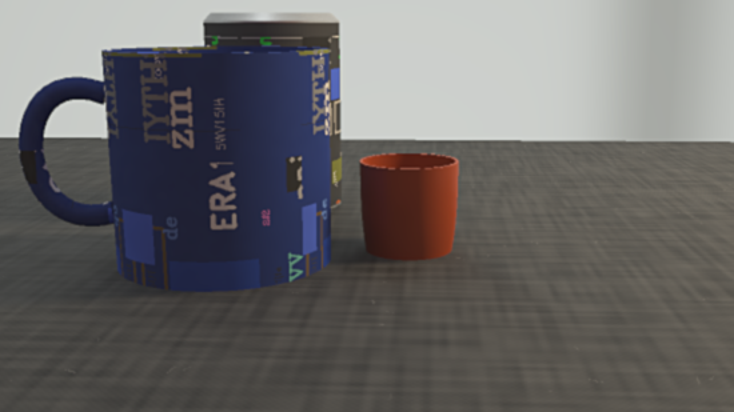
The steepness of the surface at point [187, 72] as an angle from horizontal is 90 deg.
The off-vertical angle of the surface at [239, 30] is 0 deg.
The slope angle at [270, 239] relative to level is 90 deg.
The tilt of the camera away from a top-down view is 77 deg.
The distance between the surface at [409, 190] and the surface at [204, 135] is 0.094 m.
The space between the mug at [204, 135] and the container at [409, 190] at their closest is 0.014 m.
